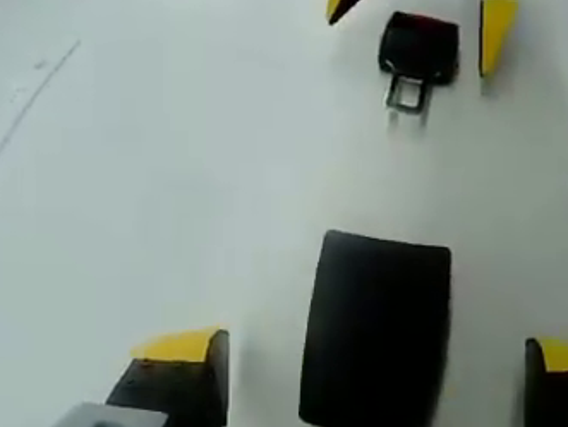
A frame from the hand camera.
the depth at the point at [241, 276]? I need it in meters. 0.168 m
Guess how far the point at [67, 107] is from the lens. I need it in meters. 0.255 m
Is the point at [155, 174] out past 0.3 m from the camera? No
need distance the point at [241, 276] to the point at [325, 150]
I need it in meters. 0.081 m
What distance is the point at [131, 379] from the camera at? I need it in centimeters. 8.6 cm
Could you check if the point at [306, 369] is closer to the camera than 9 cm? No
